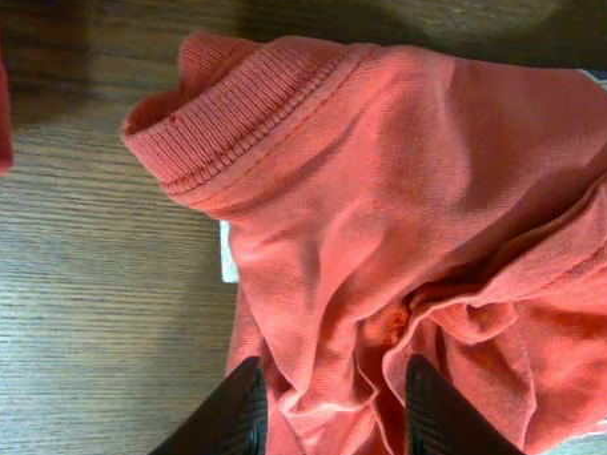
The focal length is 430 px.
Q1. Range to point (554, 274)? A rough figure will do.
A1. Approximately 13 cm.

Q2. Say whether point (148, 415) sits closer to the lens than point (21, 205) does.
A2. No.

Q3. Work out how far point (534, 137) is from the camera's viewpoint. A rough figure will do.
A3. Approximately 12 cm.

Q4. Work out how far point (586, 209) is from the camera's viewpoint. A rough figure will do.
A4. Approximately 12 cm.

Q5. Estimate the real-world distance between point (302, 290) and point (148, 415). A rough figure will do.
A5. Approximately 9 cm.

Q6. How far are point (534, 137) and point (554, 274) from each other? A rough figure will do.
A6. Approximately 4 cm.

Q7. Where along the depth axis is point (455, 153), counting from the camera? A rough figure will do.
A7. Approximately 11 cm.

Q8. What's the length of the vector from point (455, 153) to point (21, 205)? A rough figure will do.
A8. Approximately 12 cm.

